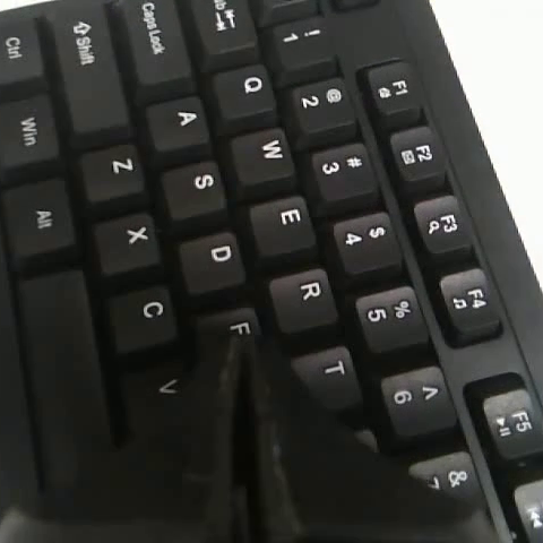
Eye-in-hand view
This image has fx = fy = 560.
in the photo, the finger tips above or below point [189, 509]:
above
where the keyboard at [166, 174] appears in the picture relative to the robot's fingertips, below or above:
above
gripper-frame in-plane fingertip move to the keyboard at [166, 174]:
left by 0.019 meters / up by 0.042 meters
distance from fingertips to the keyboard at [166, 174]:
0.059 meters
